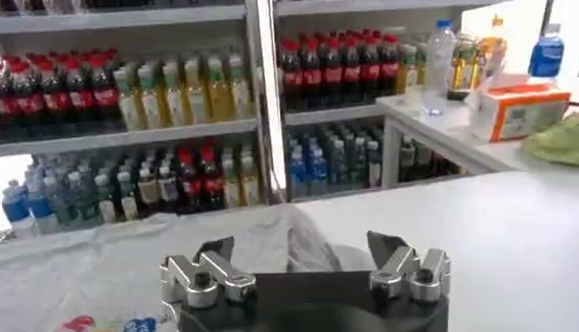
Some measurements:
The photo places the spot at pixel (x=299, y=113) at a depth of 1.166 meters.
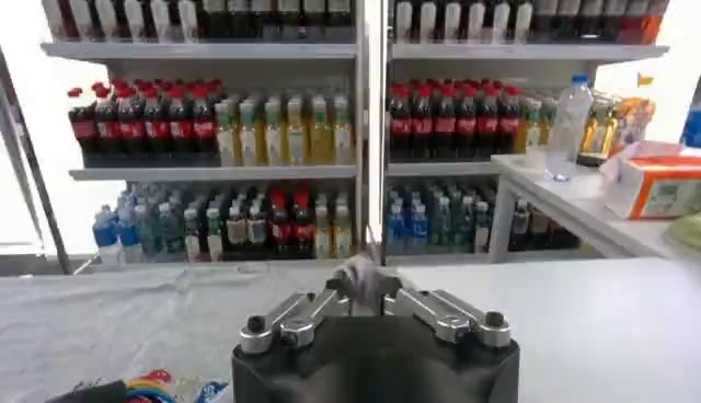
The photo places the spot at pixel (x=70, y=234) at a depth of 1.878 meters.
